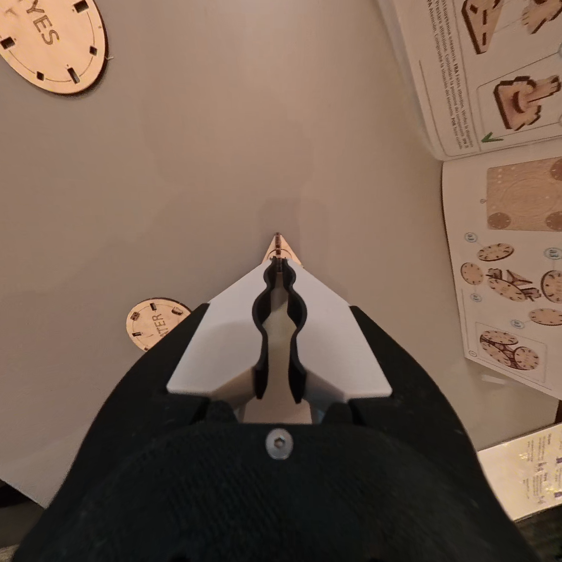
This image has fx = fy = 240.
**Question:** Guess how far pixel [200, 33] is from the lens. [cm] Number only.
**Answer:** 12.2

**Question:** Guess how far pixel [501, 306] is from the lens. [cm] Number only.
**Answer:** 17.1

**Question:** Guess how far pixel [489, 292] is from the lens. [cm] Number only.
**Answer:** 17.3

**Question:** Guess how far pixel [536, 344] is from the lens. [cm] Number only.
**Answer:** 16.5

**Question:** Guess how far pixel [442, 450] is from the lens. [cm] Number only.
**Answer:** 5.2

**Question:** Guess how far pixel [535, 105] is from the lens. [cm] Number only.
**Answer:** 10.5

